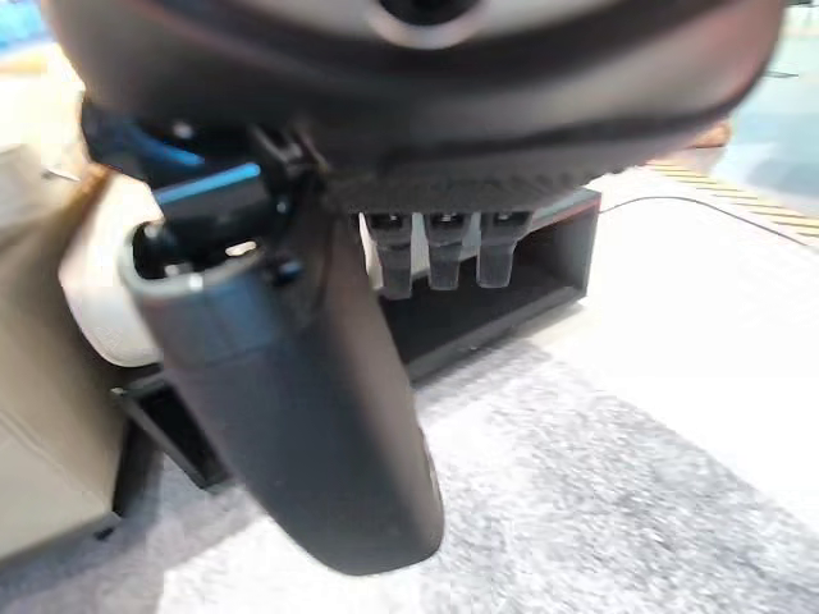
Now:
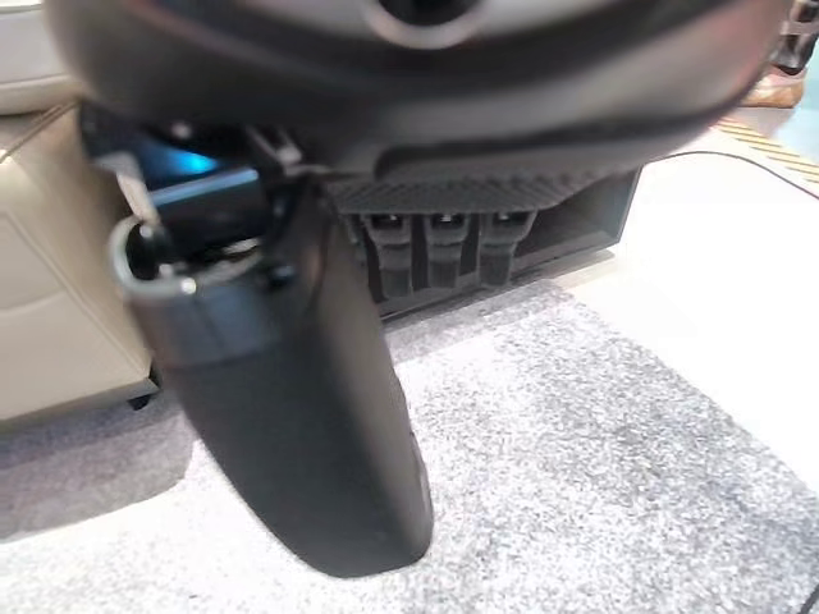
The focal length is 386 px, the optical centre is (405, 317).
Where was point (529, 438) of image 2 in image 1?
[530, 522]
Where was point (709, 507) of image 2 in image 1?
[726, 577]
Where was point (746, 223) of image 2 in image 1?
[702, 261]
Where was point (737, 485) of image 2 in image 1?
[750, 547]
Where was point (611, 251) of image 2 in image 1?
[580, 304]
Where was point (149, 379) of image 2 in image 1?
[111, 511]
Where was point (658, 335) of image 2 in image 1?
[641, 388]
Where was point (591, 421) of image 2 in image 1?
[592, 493]
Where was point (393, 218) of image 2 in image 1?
on the gripper
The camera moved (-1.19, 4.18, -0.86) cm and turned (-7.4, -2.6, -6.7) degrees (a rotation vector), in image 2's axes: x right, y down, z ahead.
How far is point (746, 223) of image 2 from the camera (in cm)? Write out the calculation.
Same point in image 1: (702, 261)
Lens distortion: small
Without the rotation = (702, 261) rotated by (7.4, 2.6, 6.7) degrees = (746, 245)
Parallax in y = 245 - 223 = 22 px
Pixels from centre = 245 - 317 = -72 px
Depth = (focal length × move down - pixels from centre × move ahead) / parallax = (386 × 4.18 - (-72) × (-0.86)) / 22 = (1613.48 - 61.92) / 22 = 1551.56 / 22 = 70.5 cm
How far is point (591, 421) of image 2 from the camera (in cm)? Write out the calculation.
Same point in image 1: (592, 493)
Lens distortion: small
Without the rotation = (592, 493) rotated by (7.4, 2.6, 6.7) degrees = (585, 459)
Parallax in y = 459 - 421 = 38 px
Pixels from centre = 459 - 317 = 142 px
Depth = (focal length × move down - pixels from centre × move ahead) / parallax = (386 × 4.18 - 142 × (-0.86)) / 38 = (1613.48 - (-122.12)) / 38 = 1735.6 / 38 = 45.7 cm
